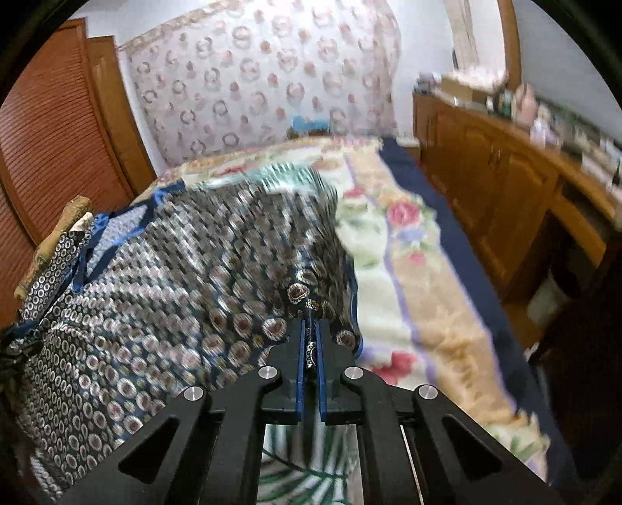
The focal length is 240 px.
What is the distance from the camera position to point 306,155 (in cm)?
107.7

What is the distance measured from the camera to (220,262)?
0.21 meters

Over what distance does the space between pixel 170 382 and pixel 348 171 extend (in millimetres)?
937

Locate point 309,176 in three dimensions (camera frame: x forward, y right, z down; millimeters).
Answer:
(317, 1, -124)

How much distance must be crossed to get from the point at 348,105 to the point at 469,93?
97.6cm

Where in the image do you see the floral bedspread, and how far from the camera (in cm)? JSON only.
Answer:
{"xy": [420, 295], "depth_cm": 49.3}

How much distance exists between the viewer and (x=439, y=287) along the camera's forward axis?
504 mm

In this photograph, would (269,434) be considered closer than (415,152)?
Yes

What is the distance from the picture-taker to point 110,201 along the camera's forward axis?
967 millimetres

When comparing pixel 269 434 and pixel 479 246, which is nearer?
pixel 269 434

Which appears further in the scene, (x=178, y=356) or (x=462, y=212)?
(x=462, y=212)

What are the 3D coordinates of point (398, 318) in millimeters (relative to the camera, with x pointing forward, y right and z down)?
(457, 181, 107)

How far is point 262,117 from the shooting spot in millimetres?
1686

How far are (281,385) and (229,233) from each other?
0.656ft

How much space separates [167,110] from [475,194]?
95.85 inches

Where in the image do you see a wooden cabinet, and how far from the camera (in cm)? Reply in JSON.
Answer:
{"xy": [505, 186], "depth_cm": 78.2}

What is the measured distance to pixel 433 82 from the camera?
1.16 metres

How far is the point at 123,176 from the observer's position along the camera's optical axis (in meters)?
1.04

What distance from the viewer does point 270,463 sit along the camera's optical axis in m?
0.10
